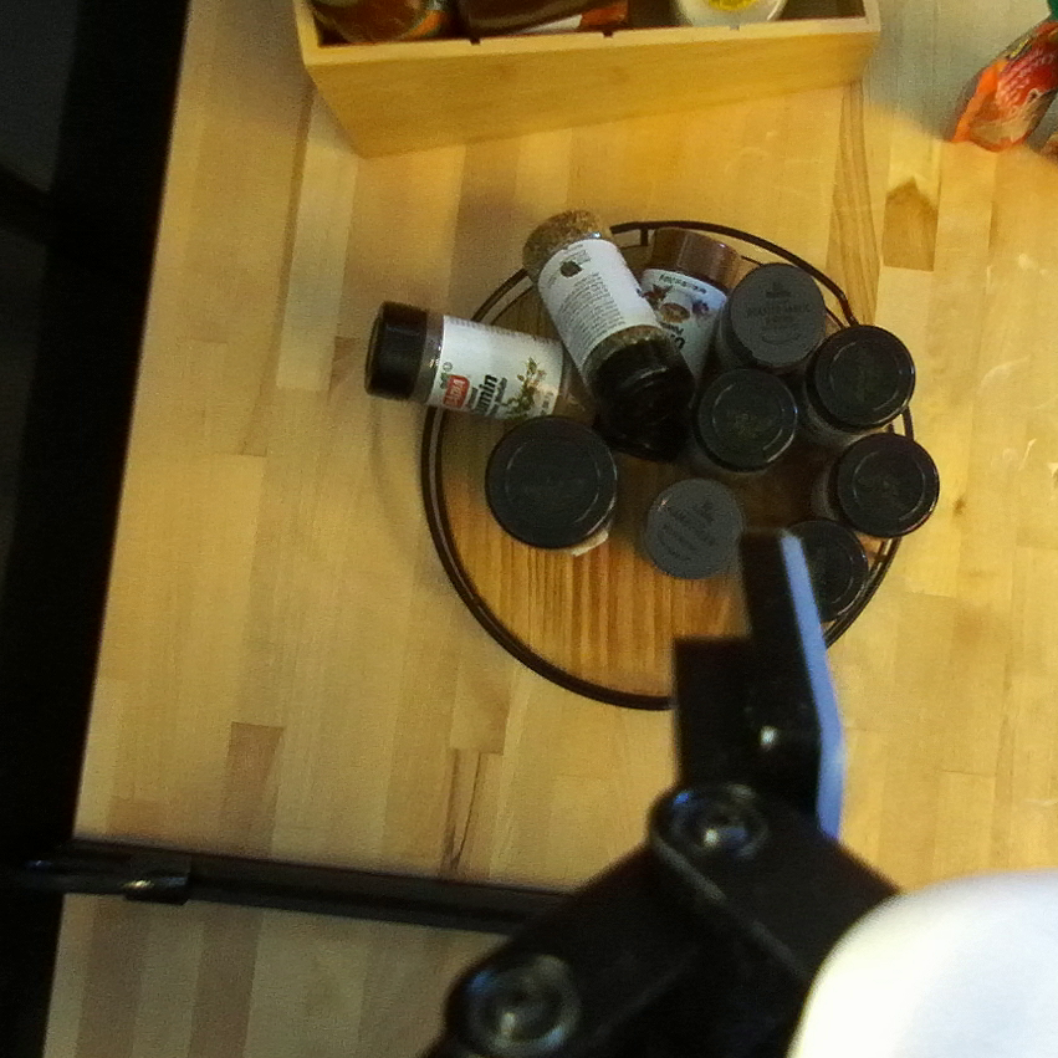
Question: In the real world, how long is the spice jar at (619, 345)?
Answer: 13.1 cm

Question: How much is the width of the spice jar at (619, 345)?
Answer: 4.2 cm

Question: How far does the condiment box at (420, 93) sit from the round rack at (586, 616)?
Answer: 26.8 cm

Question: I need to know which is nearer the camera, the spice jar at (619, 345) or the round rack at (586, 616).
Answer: the spice jar

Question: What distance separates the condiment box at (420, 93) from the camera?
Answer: 62.3 cm

